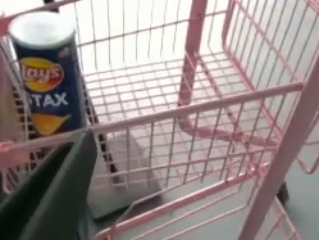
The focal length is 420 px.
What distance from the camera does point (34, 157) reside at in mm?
502

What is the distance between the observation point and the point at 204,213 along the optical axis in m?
1.224

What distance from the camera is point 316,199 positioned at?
1214mm

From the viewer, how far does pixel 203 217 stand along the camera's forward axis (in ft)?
3.992

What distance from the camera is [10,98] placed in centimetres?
67.5

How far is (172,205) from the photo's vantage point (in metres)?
1.152

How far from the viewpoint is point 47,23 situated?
499 millimetres

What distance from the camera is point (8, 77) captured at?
27.37 inches

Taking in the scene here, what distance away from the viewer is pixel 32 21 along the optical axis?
1.641 ft
